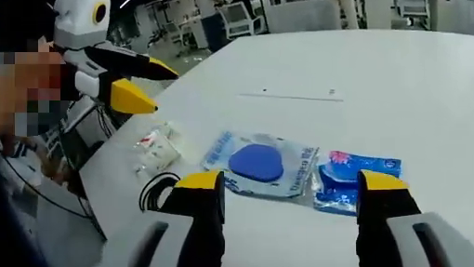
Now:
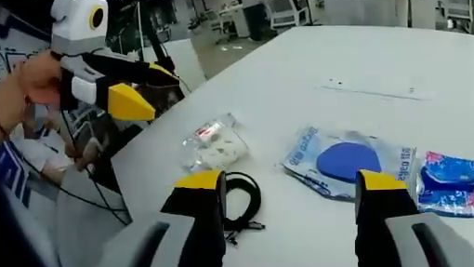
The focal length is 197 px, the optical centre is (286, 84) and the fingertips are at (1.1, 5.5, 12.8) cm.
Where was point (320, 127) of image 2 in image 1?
[235, 131]
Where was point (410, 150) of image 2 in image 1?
[313, 150]
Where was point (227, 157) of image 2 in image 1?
[160, 160]
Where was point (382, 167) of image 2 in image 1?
[283, 167]
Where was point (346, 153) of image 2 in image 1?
[254, 154]
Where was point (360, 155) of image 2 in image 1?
[266, 156]
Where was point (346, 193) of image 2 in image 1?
[249, 190]
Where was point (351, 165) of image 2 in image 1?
[258, 164]
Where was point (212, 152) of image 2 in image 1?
[149, 156]
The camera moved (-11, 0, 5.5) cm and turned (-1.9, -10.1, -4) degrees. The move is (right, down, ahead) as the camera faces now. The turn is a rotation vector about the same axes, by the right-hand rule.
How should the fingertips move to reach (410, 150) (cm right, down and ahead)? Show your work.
In image 1: (313, 150)
Lens distortion: too large to triangulate
Depth by eye ≈ 26.3 cm
Right of the camera ≈ 20.3 cm
Down from the camera ≈ 10.8 cm
Offset = (right, down, depth) − fingertips = (20.3, 10.8, 26.3) − (1.1, 5.5, 12.8) = (19.2, 5.3, 13.5) cm
Would closing now pinch that exact spot? no
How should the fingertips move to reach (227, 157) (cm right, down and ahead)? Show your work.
In image 1: (160, 160)
Lens distortion: too large to triangulate
Depth by eye ≈ 33.0 cm
Right of the camera ≈ -10.8 cm
Down from the camera ≈ 13.4 cm
Offset = (right, down, depth) − fingertips = (-10.8, 13.4, 33.0) − (1.1, 5.5, 12.8) = (-11.9, 7.9, 20.2) cm
Would closing now pinch that exact spot? no
